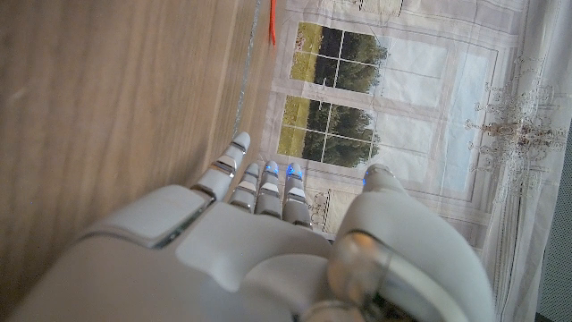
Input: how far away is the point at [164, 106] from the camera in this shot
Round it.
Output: 12 cm.
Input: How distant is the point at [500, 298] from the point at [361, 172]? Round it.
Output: 50 cm.
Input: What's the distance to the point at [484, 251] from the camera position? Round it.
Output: 55 cm.
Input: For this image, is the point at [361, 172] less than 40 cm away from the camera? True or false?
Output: False.
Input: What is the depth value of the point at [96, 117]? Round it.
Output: 8 cm.
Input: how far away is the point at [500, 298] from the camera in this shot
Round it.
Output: 55 cm.
